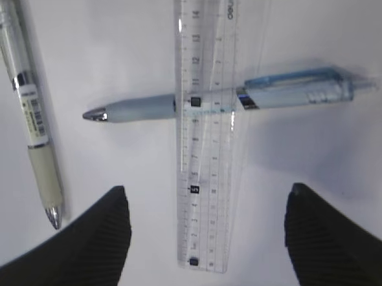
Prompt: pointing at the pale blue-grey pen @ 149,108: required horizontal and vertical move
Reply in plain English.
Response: That's 0.029 m to the left and 0.013 m up.

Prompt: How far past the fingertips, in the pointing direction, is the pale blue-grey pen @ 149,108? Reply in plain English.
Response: Roughly 0.058 m ahead of the tips.

